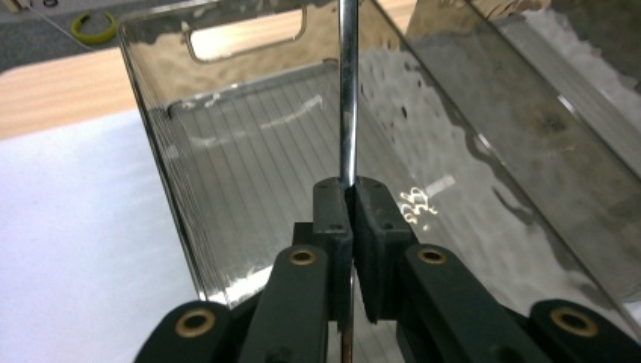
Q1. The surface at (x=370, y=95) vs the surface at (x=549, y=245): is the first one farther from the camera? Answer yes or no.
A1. Yes.

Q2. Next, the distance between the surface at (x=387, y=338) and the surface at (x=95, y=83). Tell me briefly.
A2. Around 308 millimetres.

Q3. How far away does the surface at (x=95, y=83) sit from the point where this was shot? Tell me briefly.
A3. About 283 millimetres.

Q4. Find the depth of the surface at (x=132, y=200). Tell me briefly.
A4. 217 millimetres or so.

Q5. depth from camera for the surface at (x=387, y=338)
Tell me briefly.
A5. The depth is 190 millimetres.

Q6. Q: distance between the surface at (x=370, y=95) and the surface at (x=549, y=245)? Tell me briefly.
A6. About 158 millimetres apart.

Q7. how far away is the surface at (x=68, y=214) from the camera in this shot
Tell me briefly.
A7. About 209 millimetres.

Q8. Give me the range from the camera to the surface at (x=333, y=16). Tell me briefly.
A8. The depth is 246 millimetres.

